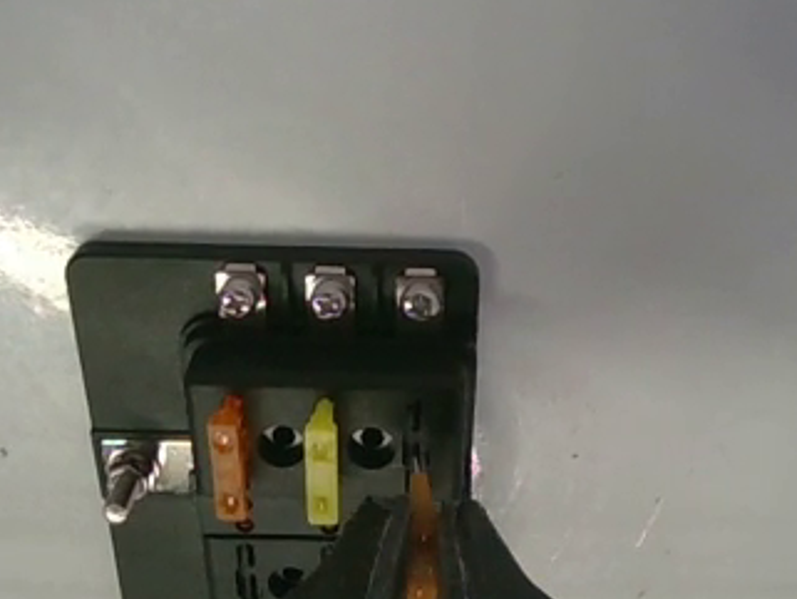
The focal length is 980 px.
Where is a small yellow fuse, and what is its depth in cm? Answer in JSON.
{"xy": [319, 431], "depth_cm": 15.2}
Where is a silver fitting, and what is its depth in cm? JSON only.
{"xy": [242, 284], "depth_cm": 16.3}
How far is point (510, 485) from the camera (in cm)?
19.2
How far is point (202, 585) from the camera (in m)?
0.20
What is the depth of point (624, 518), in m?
0.20
